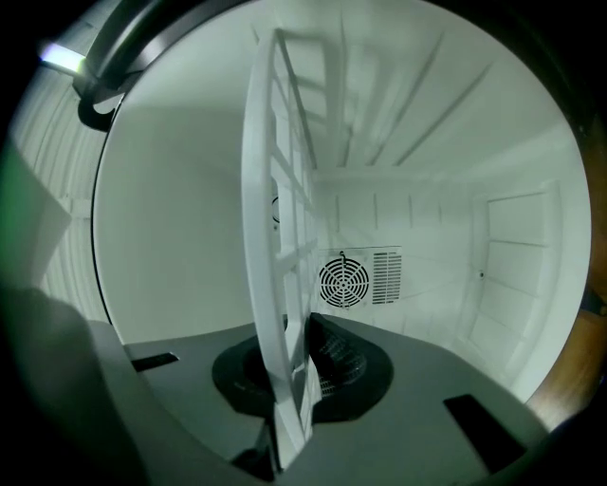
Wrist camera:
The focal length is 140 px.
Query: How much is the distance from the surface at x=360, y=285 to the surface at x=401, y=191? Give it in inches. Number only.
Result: 6.3
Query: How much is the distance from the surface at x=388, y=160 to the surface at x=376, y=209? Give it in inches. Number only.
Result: 2.8
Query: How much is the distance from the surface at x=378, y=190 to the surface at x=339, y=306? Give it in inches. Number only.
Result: 7.6
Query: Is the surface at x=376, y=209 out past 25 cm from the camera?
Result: no
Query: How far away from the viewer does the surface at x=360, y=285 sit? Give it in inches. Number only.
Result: 8.3
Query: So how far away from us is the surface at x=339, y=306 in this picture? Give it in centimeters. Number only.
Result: 21.9
